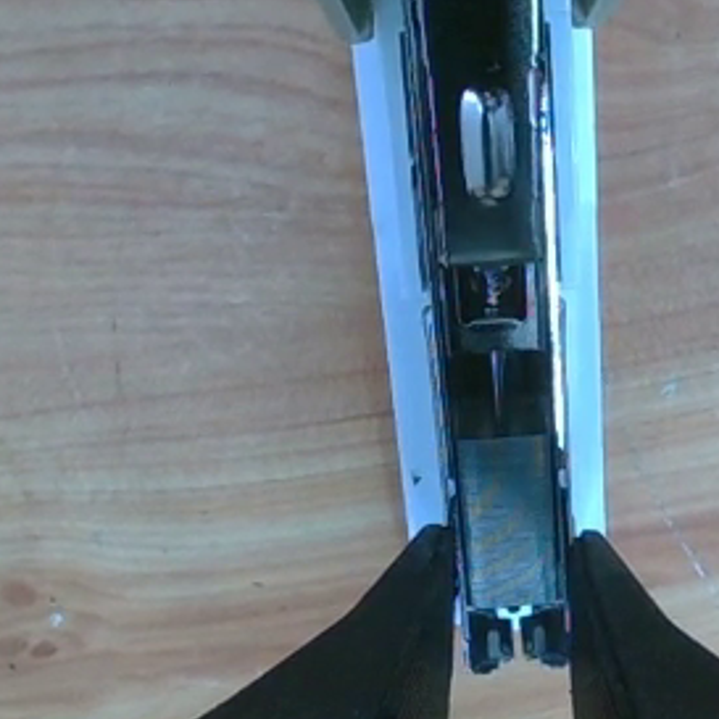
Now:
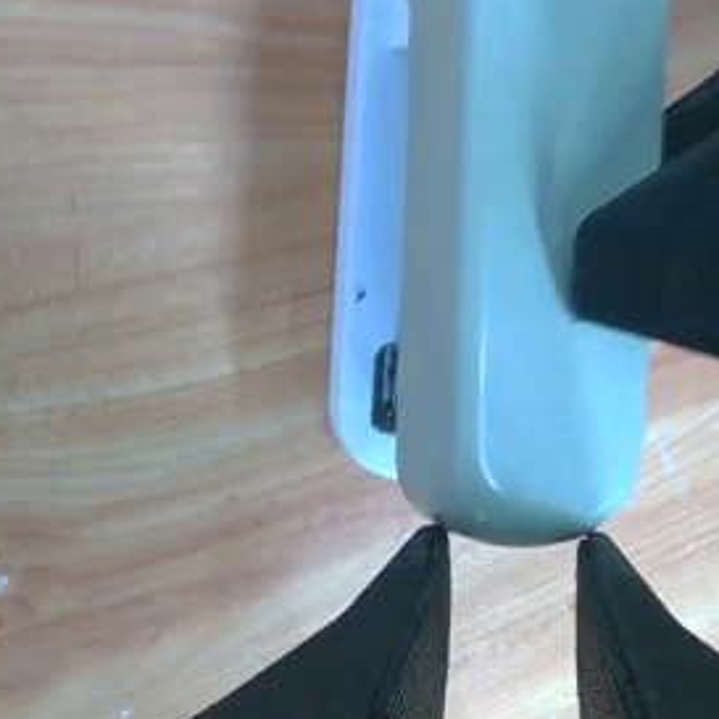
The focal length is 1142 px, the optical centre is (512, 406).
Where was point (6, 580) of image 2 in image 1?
[60, 618]
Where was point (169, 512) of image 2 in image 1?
[200, 587]
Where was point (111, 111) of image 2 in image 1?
[150, 247]
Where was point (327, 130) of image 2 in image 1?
[362, 273]
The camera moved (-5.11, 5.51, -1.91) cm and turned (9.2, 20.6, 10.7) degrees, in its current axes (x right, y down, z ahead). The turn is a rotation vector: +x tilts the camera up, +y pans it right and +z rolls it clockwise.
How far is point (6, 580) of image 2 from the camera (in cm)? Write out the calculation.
Same point in image 1: (60, 618)
Lens distortion: small
With the camera's turn undone = (60, 618) rotated by (-9.2, -20.6, -10.7) degrees = (-481, 1053)
Disparity in x = -481 - 6 = -487 px
Pixels from centre = -481 - 512 = -993 px
Depth = (focal length * move right - pixels from centre * move ahead) / disparity = (1142 * (-5.11) - (-993) * (-1.91)) / (-487) = (-5835.62 - 1896.63) / (-487) = -7732.25 / (-487) = 15.9 cm
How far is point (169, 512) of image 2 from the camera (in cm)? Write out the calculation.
Same point in image 1: (200, 587)
Lens distortion: small
With the camera's turn undone = (200, 587) rotated by (-9.2, -20.6, -10.7) degrees = (-270, 951)
Disparity in x = -270 - 169 = -439 px
Pixels from centre = -270 - 512 = -782 px
Depth = (focal length * move right - pixels from centre * move ahead) / disparity = (1142 * (-5.11) - (-782) * (-1.91)) / (-439) = (-5835.62 - 1493.62) / (-439) = -7329.24 / (-439) = 16.7 cm
